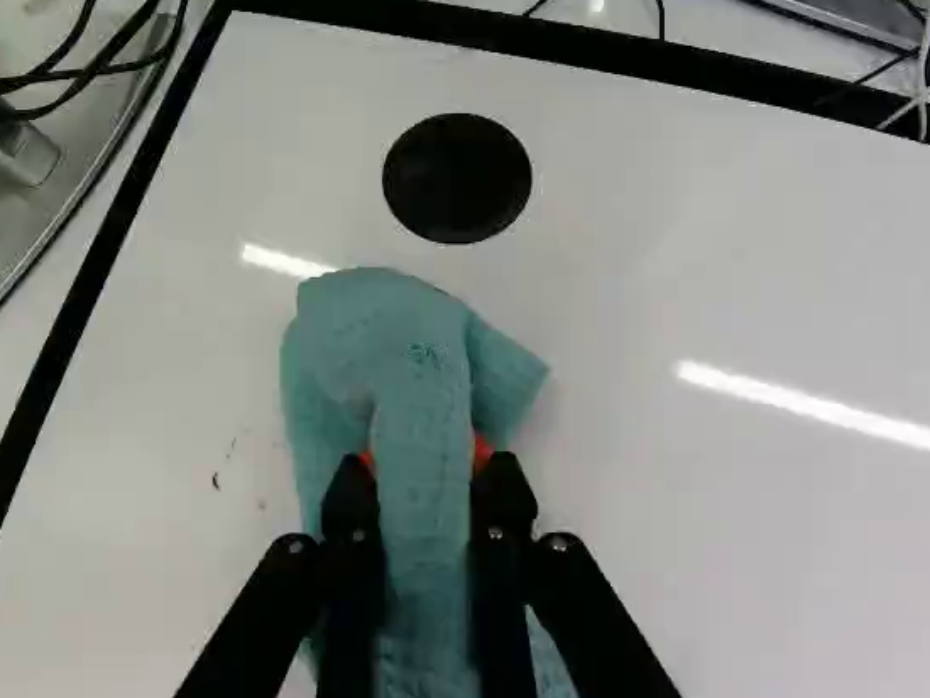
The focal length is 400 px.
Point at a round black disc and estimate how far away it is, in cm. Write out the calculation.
Position in the image: (457, 178)
Endpoints: (382, 179), (531, 179)
Size in pixels = 531 - 382 = 149 px
Real size ≈ 8.9 cm
Depth = focal length * real size / size in pixels = 400 * 8.9 / 149 = 23.9 cm
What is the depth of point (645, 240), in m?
0.23
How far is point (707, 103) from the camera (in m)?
0.24
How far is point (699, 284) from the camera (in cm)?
22.2
